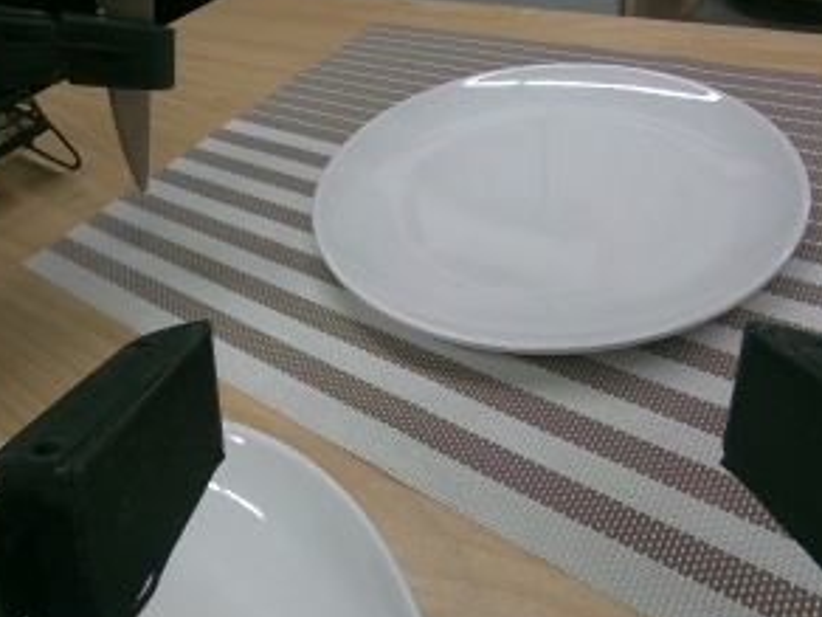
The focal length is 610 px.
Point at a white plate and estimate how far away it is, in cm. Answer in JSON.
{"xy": [561, 207], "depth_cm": 26.7}
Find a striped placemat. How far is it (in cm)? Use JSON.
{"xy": [561, 446], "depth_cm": 19.0}
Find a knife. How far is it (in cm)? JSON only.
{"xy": [130, 1], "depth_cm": 23.6}
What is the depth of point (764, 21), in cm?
160.3
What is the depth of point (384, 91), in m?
0.38
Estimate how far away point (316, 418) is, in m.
0.21
